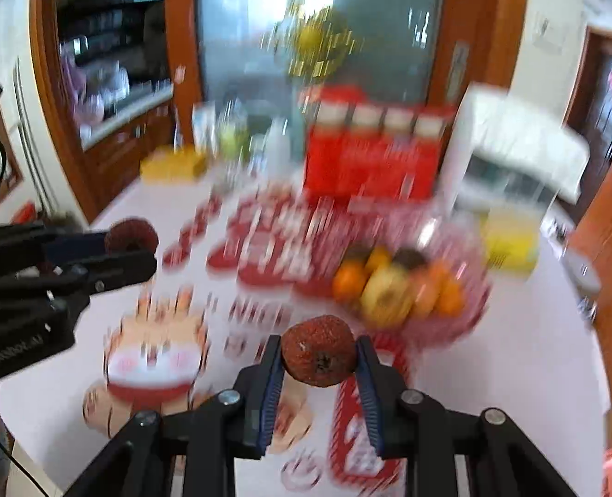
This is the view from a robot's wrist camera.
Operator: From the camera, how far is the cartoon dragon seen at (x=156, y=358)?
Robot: Close to 12.9 in.
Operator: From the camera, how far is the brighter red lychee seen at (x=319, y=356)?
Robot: Close to 4.0 in.
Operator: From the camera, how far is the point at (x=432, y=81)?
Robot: Close to 20.5 in.
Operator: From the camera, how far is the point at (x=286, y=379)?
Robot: Close to 12.6 in.
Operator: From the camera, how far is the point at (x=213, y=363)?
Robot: Close to 13.0 in.
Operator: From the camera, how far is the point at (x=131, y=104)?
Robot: Close to 50.1 in.
